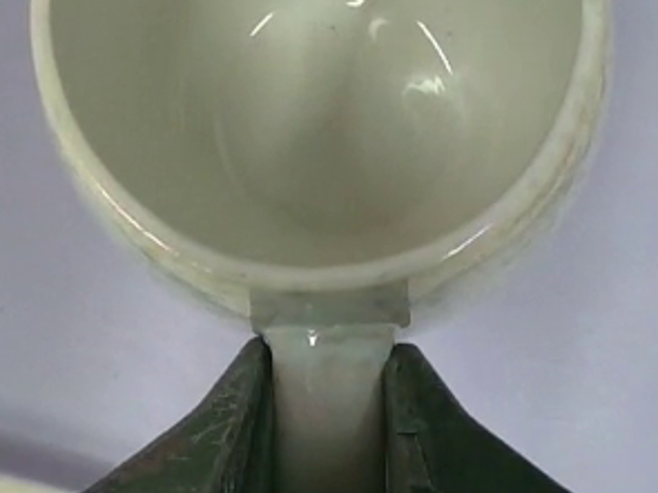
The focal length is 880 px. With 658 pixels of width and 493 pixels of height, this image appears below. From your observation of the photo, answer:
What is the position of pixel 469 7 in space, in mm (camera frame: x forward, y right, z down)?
(152, 25, -42)

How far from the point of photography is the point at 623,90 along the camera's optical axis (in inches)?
9.55

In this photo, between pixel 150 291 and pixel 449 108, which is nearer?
pixel 449 108

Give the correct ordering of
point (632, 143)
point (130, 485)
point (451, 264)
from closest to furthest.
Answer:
point (130, 485)
point (451, 264)
point (632, 143)

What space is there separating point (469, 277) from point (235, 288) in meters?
0.04

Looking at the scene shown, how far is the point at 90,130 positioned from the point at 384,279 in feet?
0.15

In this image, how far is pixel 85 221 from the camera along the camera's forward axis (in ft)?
0.82

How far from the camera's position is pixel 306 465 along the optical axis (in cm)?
12.7

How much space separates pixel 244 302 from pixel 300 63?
6.1cm

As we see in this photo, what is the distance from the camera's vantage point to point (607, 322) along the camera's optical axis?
0.24 meters

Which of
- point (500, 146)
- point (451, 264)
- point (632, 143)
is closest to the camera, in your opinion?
point (451, 264)

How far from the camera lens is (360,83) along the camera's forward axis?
0.17m

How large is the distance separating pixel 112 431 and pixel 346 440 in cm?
14.2

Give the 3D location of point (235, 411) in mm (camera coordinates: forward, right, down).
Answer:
(110, -12, 21)

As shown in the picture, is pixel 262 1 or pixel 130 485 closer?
pixel 130 485

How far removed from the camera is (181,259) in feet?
0.39

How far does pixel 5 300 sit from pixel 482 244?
0.560ft

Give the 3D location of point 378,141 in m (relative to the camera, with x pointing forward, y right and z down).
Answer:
(0.168, 0.010, -0.020)

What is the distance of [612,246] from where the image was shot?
245 millimetres

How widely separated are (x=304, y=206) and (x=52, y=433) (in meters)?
0.13

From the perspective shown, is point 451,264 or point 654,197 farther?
point 654,197

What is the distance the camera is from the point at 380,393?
0.419 feet

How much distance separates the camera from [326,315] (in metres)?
0.12
